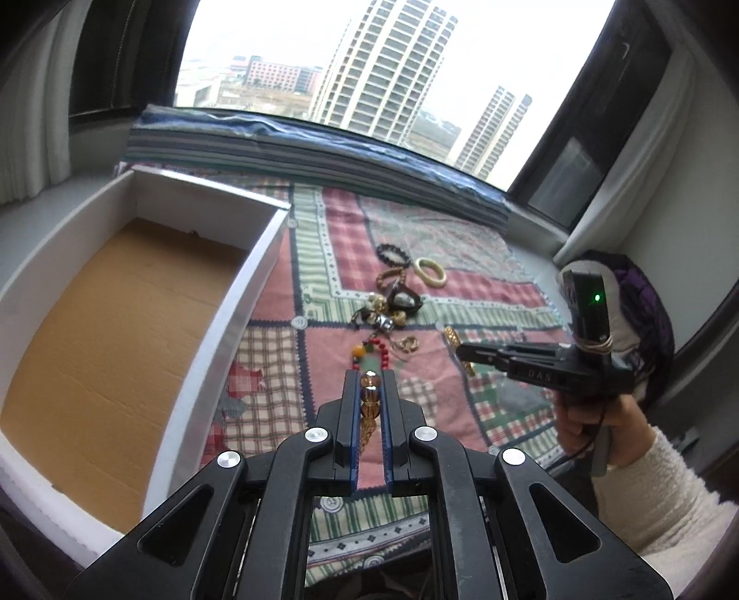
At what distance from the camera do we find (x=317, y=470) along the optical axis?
0.070 metres

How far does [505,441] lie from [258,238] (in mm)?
502

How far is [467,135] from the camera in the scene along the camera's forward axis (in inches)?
31.93

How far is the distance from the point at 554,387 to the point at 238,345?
13.32 inches

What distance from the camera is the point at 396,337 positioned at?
17.32 inches

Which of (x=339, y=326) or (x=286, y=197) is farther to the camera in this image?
(x=286, y=197)

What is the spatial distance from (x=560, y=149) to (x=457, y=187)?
602 millimetres

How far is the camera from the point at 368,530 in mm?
229

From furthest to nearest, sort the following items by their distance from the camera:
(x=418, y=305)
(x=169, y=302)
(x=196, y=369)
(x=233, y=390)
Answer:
(x=418, y=305) > (x=169, y=302) > (x=233, y=390) > (x=196, y=369)

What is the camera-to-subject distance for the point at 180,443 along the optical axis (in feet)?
0.500

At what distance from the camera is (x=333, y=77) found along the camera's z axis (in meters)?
0.601

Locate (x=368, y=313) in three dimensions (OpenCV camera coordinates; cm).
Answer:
(0.2, 1.2, 44.1)

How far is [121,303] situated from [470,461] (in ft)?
1.383

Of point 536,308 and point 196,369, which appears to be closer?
point 196,369

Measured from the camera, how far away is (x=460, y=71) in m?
0.630

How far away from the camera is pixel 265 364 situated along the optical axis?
0.328 meters

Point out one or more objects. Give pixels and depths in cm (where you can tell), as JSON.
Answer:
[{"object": "cardboard floor", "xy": [115, 331]}, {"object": "amber bead necklace", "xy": [370, 405]}, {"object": "folded quilt", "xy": [324, 147], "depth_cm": 61.8}, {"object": "purple bag", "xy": [646, 314]}]

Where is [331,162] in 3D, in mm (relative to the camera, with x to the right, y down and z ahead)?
(-88, -358, 648)
